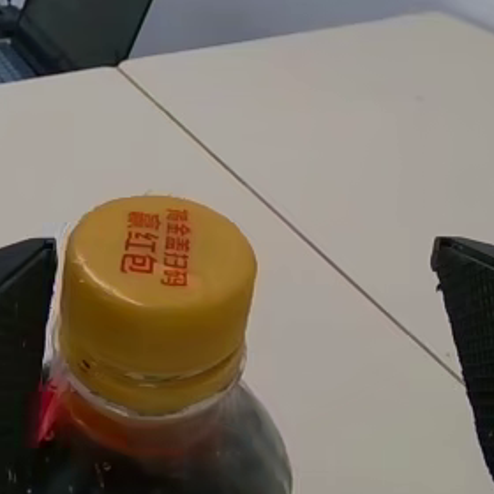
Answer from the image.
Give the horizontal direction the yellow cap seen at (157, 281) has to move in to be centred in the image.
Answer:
right
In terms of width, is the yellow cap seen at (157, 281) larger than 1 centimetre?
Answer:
yes
